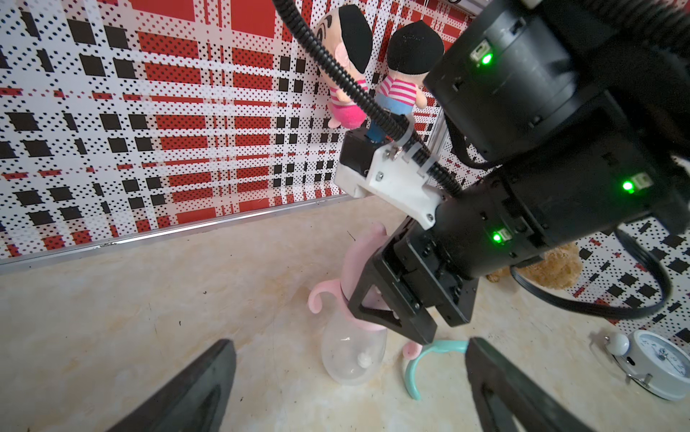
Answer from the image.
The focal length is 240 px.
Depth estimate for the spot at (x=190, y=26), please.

0.34 m, roughly.

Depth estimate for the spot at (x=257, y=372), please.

0.29 m, roughly.

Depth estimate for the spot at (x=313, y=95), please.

0.50 m, roughly.

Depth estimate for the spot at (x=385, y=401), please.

0.29 m, roughly.

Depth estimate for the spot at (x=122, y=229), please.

0.43 m, roughly.

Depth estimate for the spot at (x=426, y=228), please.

0.17 m, roughly.

